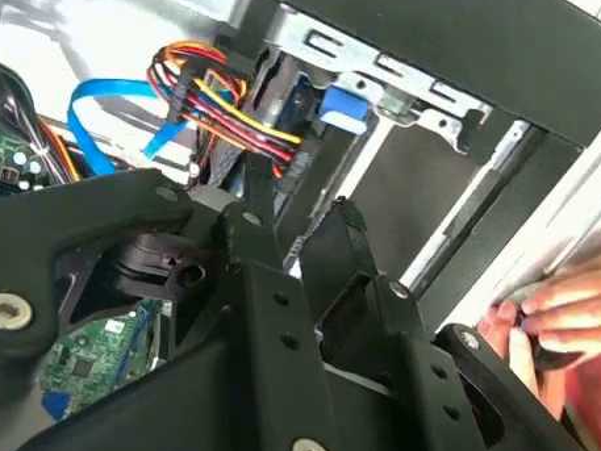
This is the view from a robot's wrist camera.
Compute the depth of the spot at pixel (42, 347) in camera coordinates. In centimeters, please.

6.2 centimetres

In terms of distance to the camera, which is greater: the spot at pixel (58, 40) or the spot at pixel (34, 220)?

the spot at pixel (58, 40)

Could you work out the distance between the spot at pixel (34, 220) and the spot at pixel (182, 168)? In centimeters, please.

28.0 centimetres

